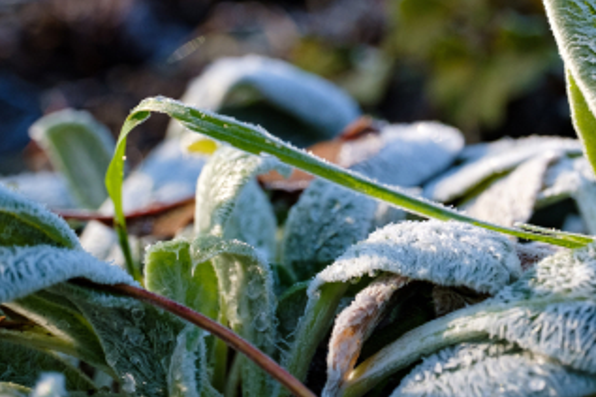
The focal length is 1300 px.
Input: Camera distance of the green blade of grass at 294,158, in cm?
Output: 24.4 cm
